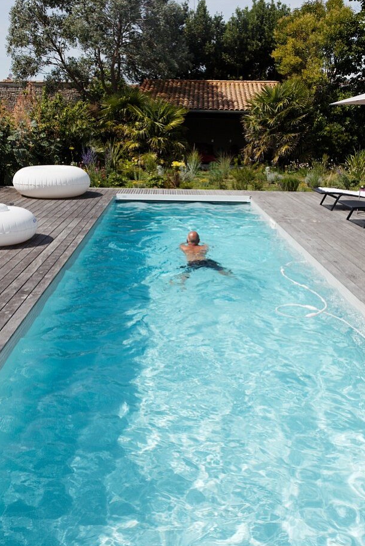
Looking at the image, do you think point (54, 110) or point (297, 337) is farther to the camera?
point (54, 110)

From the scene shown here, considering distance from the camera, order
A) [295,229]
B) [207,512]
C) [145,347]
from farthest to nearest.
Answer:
[295,229]
[145,347]
[207,512]

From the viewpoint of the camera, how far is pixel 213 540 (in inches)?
120

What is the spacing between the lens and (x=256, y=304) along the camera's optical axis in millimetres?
6661

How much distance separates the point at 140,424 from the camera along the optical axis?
166 inches

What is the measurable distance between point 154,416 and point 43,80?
24154 millimetres

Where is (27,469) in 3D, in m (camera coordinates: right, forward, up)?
(-1.11, 3.58, -1.41)

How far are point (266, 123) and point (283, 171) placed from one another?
5.77 feet

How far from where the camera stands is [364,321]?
5.44m

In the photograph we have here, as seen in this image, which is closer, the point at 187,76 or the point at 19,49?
the point at 19,49

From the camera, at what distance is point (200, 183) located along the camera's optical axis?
15.1 m

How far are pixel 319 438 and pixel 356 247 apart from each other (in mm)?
4641

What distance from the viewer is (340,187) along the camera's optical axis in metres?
14.2

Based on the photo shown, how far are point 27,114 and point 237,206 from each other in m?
6.43

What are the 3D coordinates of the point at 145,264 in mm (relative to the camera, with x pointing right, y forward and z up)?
(-598, 8266, 139)

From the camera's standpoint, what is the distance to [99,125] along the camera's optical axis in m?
17.2

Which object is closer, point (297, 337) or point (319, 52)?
point (297, 337)

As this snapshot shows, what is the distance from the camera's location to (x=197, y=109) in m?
22.3

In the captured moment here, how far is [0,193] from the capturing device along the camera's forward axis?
12.1m

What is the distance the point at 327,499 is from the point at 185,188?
11712 millimetres

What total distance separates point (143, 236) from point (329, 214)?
4.04 m

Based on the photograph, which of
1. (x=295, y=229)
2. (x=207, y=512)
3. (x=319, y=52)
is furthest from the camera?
(x=319, y=52)

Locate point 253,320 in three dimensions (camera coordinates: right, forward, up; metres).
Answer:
(0.87, 6.21, -0.59)
